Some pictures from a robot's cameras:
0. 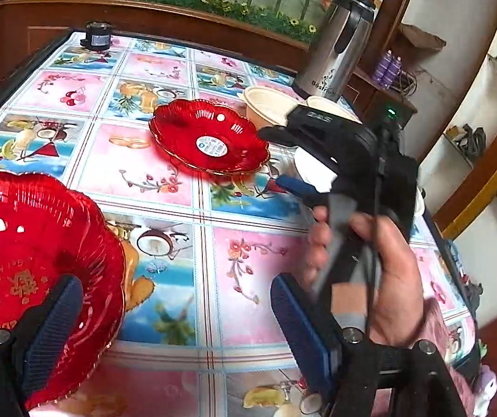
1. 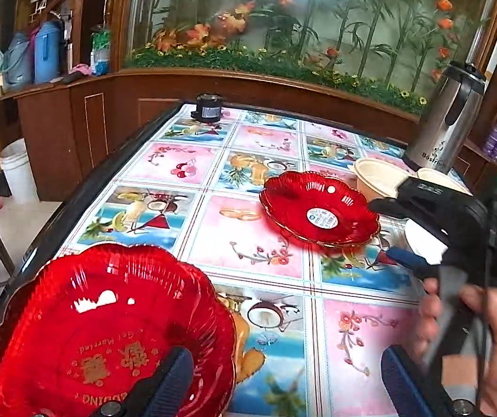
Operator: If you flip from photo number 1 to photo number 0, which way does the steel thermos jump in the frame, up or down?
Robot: Up
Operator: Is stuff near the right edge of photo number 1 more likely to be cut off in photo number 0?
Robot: No
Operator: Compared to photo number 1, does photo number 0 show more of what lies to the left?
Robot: No
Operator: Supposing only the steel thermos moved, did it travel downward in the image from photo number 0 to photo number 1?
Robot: Yes
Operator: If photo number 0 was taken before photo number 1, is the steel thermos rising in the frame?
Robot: No
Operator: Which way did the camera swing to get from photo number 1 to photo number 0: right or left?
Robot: Right
